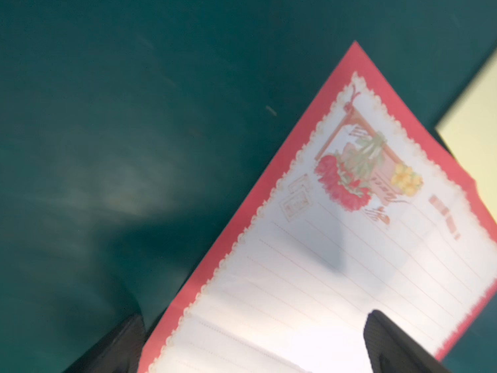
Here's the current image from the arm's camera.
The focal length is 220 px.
For the arm to point straight at the paper at <360, 228>, its up/down shift in the gripper's own frame is 21 millimetres up.
With respect to the fingers, the paper at <360, 228> is located on the right.
Measured along the approach axis, the fingertips are short of the paper at <360, 228> by 27 millimetres.
